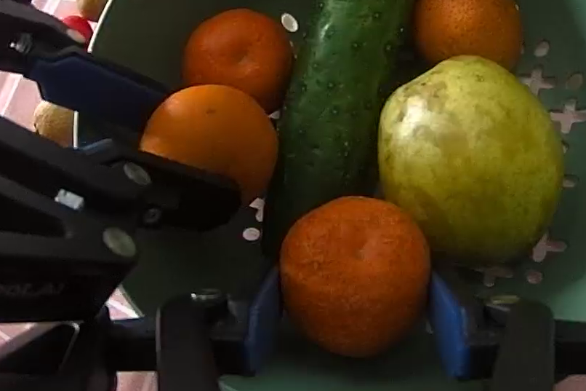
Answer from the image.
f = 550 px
<question>If two balls were rolled at equal speed straight from the camera, one to the cucumber and one to the orange at (355, 259), which object would be hit first, the orange at (355, 259) or the cucumber?</question>
<answer>the orange</answer>
<question>Relative to the orange at (355, 259), does the cucumber belong to the background or the foreground of the shot?</question>
<answer>the background</answer>
